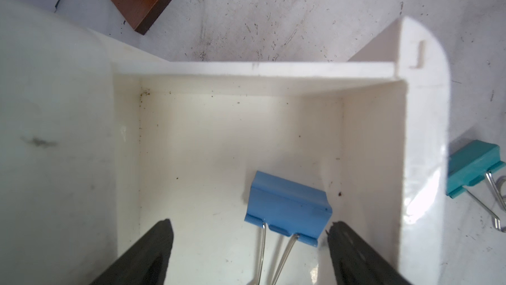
fingertips to the teal binder clip at (475, 161) under 150 mm? Reply YES or NO.
=> NO
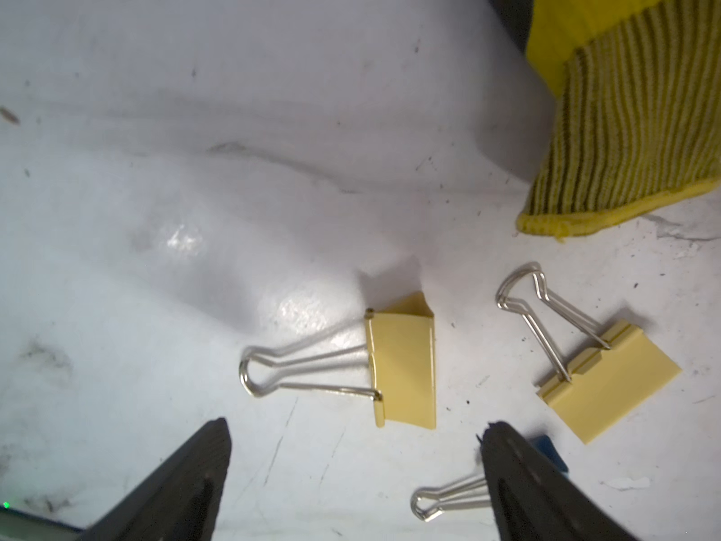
fingertips to the pale yellow binder clip at (597, 387) under 70 mm? Reply YES or NO.
=> NO
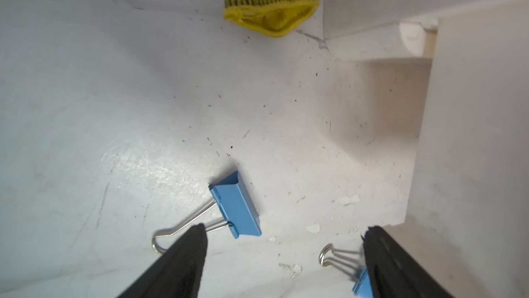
fingertips to the blue binder clip at (233, 200) under 200 mm? Reply YES or NO.
=> YES
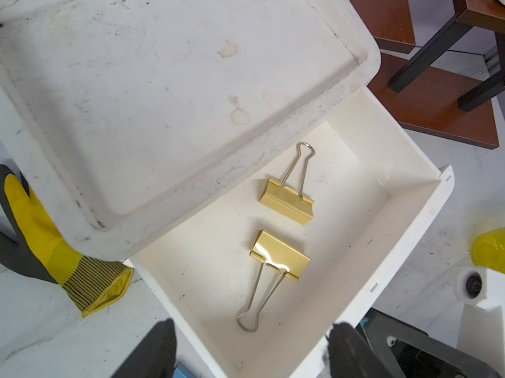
fingertips to the yellow binder clip at (288, 201) under 400 mm? Reply YES or NO.
=> YES
